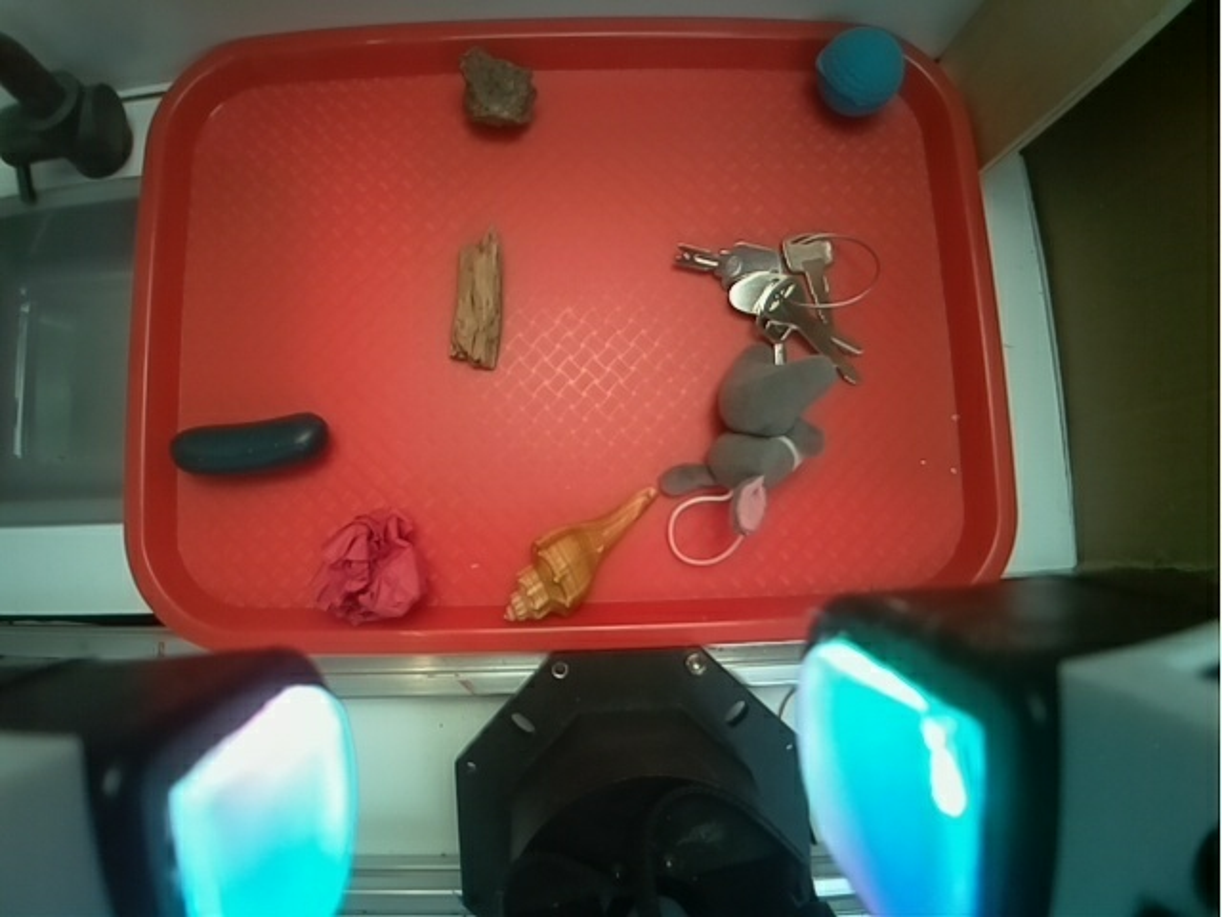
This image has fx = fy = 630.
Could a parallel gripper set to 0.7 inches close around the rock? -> No.
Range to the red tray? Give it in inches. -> 11.7 inches.
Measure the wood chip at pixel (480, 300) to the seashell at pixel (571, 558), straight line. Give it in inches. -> 4.9 inches.
